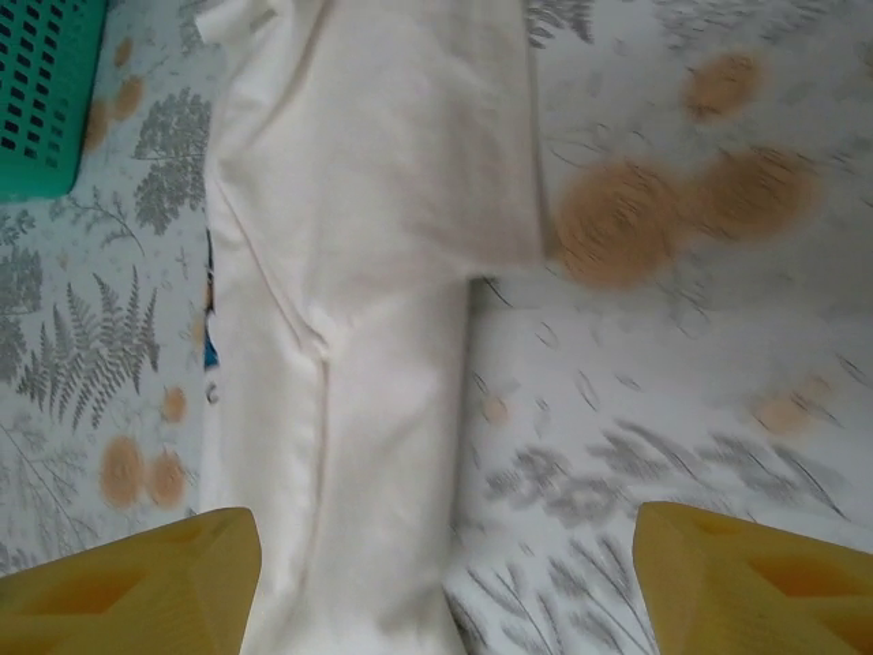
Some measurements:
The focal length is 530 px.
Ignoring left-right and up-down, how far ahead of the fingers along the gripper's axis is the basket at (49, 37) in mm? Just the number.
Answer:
317
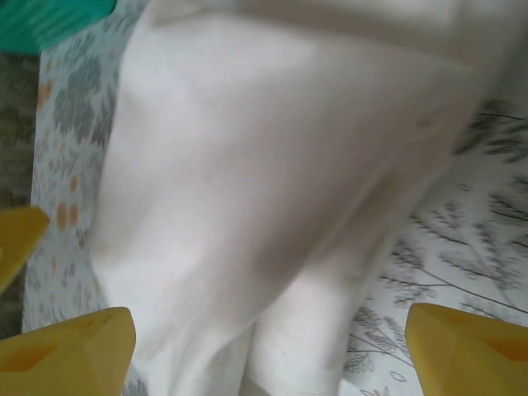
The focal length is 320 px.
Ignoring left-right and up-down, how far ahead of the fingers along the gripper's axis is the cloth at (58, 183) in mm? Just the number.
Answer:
331
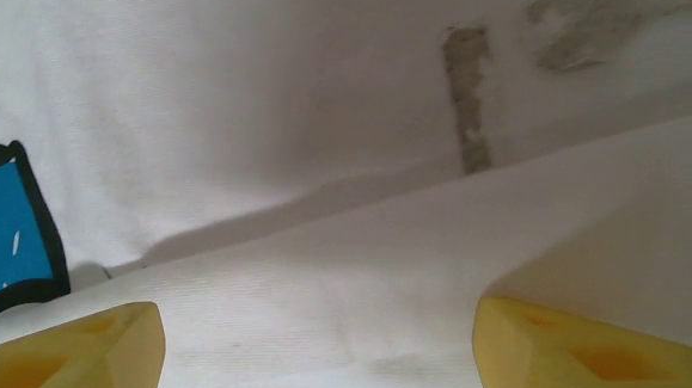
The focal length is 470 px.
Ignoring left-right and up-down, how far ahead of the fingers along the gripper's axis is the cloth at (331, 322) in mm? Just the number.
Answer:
15
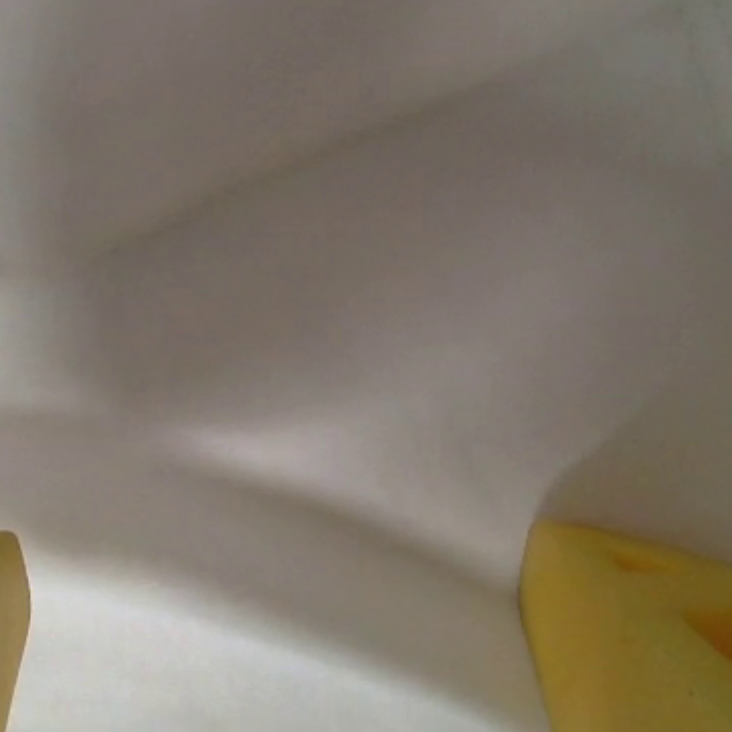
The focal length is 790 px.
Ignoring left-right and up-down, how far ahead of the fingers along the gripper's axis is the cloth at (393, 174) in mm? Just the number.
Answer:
20
